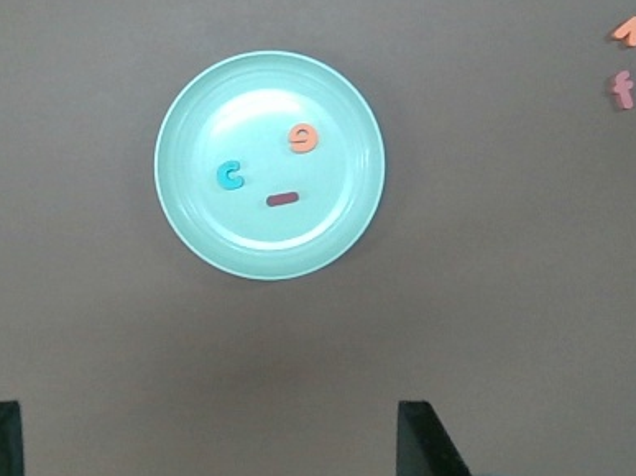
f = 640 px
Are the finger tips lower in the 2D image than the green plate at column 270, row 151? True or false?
True
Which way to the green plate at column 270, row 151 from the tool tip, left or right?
right
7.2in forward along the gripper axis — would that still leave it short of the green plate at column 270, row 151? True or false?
True
